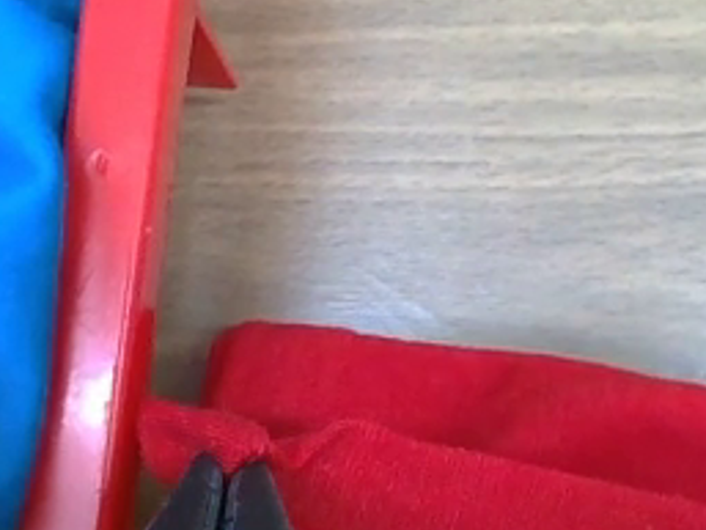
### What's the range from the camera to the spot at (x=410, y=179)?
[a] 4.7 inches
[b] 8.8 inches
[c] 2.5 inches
b

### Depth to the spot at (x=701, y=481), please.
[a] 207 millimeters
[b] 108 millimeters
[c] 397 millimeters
a

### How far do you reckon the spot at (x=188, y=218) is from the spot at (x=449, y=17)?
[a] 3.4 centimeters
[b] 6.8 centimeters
b

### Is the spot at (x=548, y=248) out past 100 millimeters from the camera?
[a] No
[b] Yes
b

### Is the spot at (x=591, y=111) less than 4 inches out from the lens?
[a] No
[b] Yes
a

